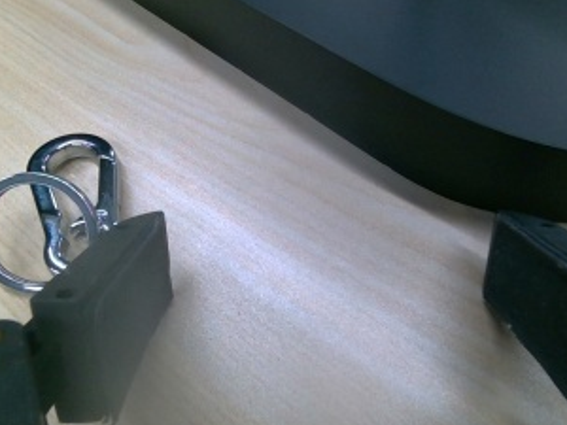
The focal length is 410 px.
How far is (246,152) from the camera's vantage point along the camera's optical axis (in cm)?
12.3

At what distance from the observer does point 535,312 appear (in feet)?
0.24

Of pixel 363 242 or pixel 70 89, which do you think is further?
pixel 70 89

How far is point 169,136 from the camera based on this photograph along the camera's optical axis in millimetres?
127

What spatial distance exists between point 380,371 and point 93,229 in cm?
7.6

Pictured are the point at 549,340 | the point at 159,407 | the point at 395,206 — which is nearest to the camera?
the point at 549,340

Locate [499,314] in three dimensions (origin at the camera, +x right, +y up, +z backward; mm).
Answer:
(50, -24, -93)

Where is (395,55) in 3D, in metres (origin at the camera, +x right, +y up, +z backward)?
(0.039, 0.054, -0.141)

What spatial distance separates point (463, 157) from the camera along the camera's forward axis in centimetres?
9.9

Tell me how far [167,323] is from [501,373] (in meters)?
0.08

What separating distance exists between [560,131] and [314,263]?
87 millimetres

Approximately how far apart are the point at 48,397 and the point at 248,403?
4.2cm

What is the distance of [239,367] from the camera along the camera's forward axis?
0.309 ft

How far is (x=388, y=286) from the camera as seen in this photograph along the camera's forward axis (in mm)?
102

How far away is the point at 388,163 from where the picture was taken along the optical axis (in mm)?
118

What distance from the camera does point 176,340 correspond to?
0.10 m
